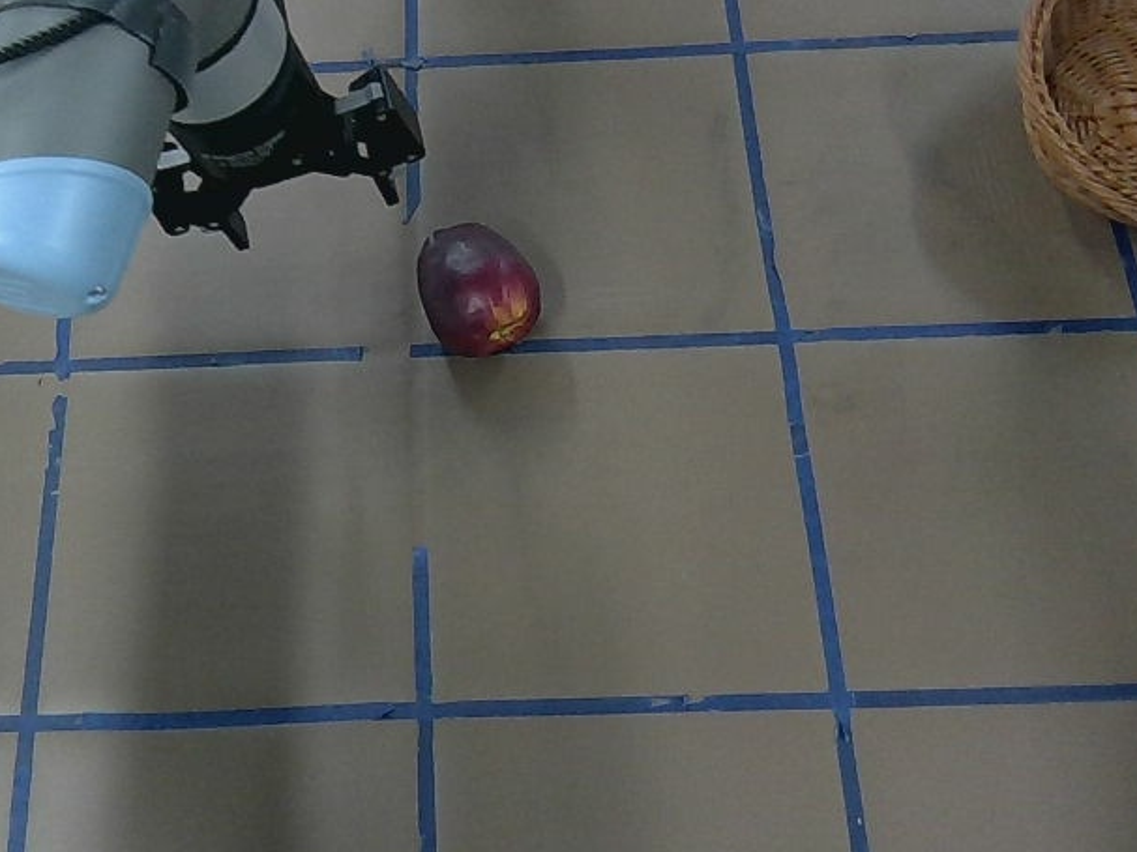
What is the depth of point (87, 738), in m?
0.792
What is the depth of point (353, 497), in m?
0.841
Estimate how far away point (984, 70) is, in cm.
94.3
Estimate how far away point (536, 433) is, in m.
0.858
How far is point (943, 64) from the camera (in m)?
0.952
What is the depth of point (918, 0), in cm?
98.2
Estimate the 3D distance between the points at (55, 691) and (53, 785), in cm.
5.6
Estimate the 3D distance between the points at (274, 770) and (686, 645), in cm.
25.9
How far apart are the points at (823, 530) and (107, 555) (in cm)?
45.2
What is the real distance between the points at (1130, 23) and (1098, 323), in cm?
24.1
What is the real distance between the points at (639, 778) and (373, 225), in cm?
40.7
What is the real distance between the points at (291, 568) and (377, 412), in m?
0.118
